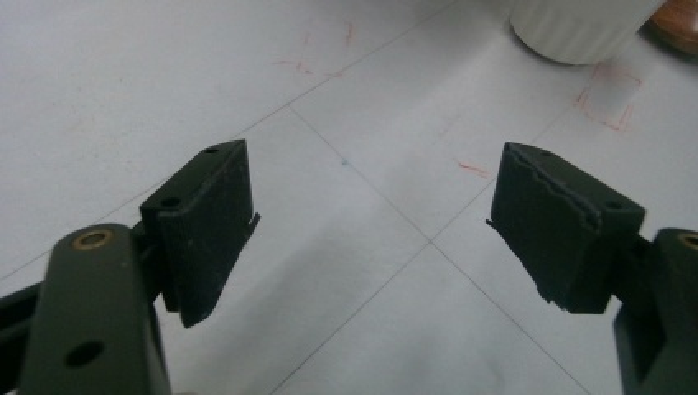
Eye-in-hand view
> camera to pixel 279,91 distance pls
I need it in centimeters. Tell me briefly.
I'd estimate 17.5 cm.
> I want to know how far pixel 295,111 is from the camera. I need it in centimeters. Tell me briefly.
It's 17.0 cm away.
> How far back from the lens is pixel 247,193, in centimeters? Tell me briefly.
Around 10.3 cm.
> Camera-to-pixel 114,148 range, in centimeters? Tell me briefly.
Looks like 15.3 cm.
> Would you say pixel 344,201 lies more than 6.6 cm from where the camera is? Return a boolean.
true
